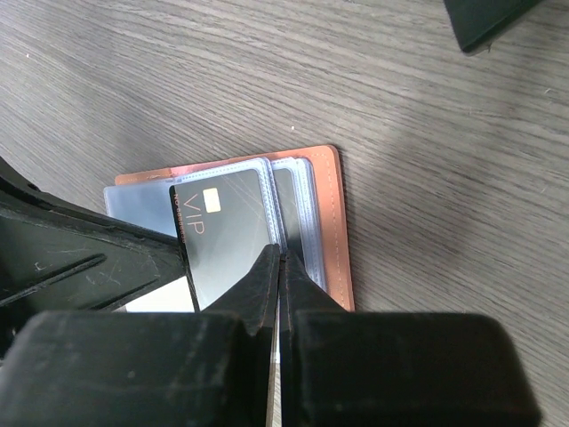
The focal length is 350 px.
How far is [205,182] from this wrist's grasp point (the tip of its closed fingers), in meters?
0.048

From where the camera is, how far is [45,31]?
0.777 feet

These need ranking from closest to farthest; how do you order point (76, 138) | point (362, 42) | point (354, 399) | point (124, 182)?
point (354, 399), point (362, 42), point (124, 182), point (76, 138)

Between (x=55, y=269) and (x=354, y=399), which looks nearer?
(x=354, y=399)

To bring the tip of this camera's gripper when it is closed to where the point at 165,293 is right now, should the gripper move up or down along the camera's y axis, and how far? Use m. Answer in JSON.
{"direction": "down", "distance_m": 0.028}

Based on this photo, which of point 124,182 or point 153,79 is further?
point 124,182

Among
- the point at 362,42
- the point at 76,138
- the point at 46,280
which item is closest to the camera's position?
the point at 362,42

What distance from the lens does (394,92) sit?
121 mm

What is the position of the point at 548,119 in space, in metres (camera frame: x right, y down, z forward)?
(0.076, -0.027, 0.099)

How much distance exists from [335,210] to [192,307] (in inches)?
3.97

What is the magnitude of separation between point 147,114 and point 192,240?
0.269ft

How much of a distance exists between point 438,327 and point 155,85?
0.195 m

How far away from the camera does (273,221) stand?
14.7 centimetres

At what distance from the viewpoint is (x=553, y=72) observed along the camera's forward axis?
96 millimetres

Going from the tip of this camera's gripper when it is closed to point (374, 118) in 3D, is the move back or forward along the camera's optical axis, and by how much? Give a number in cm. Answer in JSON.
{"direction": "back", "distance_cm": 2.2}

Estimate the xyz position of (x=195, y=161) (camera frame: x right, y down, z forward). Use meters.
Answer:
(-0.048, -0.028, 0.186)

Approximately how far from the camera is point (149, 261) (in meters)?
0.161

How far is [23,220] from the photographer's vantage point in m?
0.137

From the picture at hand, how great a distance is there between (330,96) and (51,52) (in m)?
0.219

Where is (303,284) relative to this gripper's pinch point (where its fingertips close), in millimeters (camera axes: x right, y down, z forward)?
(8, 2, -50)

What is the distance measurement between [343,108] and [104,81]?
0.162 m

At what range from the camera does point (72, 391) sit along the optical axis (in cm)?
3.0

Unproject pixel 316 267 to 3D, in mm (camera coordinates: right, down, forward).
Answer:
(13, 22, 144)

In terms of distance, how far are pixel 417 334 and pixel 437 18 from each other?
0.362 feet

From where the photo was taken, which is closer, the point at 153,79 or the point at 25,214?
the point at 25,214

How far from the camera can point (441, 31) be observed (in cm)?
10.9

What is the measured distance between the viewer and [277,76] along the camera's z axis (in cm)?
14.5
